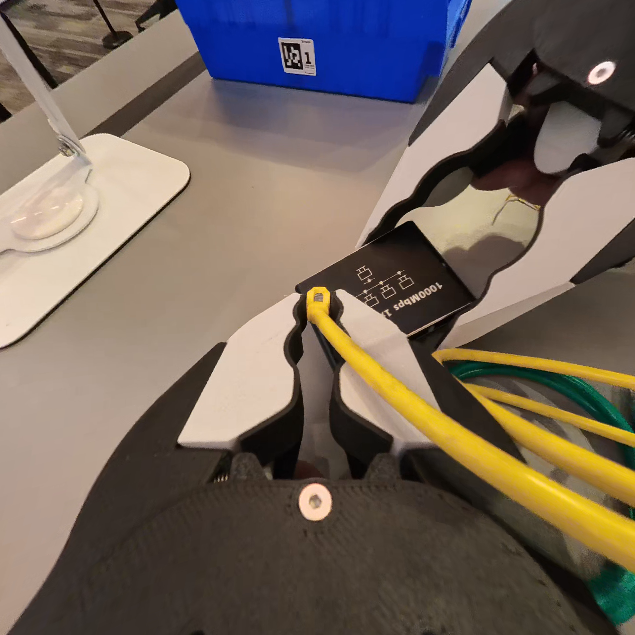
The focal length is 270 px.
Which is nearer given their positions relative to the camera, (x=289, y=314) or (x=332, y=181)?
(x=289, y=314)

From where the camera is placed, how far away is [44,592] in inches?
1.67

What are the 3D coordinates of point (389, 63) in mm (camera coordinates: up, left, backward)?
(248, -71, -261)

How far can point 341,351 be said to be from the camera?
0.09 m

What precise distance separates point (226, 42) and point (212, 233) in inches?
9.72

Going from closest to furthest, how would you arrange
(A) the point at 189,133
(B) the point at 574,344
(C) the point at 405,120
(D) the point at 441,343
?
(D) the point at 441,343
(B) the point at 574,344
(C) the point at 405,120
(A) the point at 189,133

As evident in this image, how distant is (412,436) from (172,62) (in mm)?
548

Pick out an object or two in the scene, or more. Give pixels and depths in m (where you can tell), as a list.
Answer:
- grey table [213, 206]: 0.245 m
- blue bin [326, 41]: 0.263 m
- yellow ethernet cord [404, 399]

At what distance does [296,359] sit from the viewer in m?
0.11

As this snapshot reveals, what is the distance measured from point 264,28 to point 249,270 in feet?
0.88

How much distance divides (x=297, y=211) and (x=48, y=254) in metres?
0.22

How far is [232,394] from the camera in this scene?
0.07 meters

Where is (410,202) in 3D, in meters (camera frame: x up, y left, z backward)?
(0.062, -0.050, -0.144)

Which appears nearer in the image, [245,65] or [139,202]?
[139,202]

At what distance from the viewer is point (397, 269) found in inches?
6.00

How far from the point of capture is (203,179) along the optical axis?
0.859ft

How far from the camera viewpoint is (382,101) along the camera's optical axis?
293mm

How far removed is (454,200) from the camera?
223 millimetres
